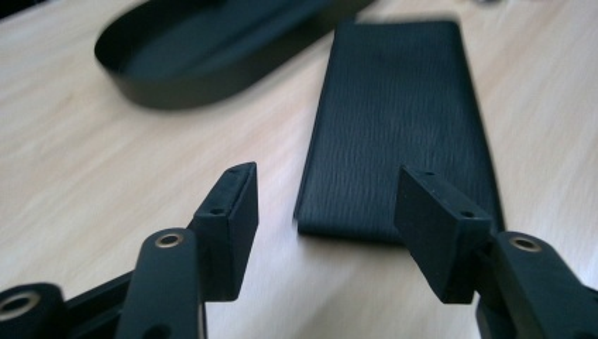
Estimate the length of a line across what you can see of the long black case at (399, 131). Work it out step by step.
Actual size ~ 10.0 cm
Edge pixels: (313, 133), (482, 130)
Apparent size = sqrt((482 - 313)**2 + (133 - 130)**2) = 169 px
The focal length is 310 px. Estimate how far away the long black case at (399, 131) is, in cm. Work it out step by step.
Depth = focal length * actual size / apparent size = 310 * 10.0 / 169 = 18.3 cm
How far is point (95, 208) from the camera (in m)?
0.184
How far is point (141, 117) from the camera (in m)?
0.231
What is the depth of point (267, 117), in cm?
21.6
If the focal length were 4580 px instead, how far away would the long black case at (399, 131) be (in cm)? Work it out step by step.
Depth = focal length * actual size / apparent size = 4580 * 10.0 / 169 = 271.0 cm
